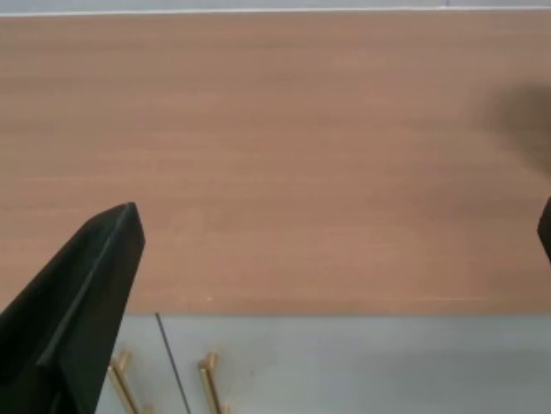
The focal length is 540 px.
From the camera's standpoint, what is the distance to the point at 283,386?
19.16 inches

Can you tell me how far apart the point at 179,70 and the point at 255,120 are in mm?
163

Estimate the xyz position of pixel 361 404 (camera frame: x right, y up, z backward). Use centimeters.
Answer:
(8.4, -19.4, -50.9)

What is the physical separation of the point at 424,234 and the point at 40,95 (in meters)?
0.496

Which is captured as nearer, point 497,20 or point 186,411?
point 186,411

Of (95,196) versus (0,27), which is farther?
(0,27)

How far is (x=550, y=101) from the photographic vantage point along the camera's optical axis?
0.620 m

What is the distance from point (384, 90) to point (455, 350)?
34.6 centimetres

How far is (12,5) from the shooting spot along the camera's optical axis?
880 millimetres

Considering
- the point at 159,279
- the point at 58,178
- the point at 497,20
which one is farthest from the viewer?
the point at 497,20

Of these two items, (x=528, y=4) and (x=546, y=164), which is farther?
(x=528, y=4)

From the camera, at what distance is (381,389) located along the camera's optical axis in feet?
1.584

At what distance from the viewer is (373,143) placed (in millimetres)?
567

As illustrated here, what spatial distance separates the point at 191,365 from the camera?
46.7 centimetres

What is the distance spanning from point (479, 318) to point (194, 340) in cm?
22.5

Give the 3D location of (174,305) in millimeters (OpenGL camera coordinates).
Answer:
(-78, -76, -414)

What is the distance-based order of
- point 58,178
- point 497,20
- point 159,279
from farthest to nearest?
point 497,20
point 58,178
point 159,279

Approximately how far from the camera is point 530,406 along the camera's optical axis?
501mm

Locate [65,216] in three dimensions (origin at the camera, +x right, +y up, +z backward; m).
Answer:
(-0.192, -0.009, -0.501)

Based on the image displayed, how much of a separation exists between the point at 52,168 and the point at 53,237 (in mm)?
111

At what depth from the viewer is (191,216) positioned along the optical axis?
49.2cm

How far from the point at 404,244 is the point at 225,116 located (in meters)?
0.271

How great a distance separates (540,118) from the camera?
59.3cm
